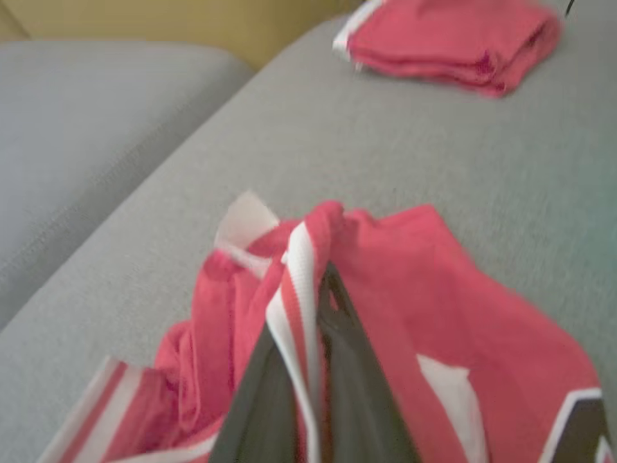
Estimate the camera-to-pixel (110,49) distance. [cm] 64.0
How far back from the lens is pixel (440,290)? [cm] 14.4
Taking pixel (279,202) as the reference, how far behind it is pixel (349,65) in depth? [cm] 11.1
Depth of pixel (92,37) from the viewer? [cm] 79.8
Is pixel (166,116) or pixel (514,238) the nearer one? pixel (514,238)
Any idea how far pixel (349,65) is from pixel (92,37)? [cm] 81.1
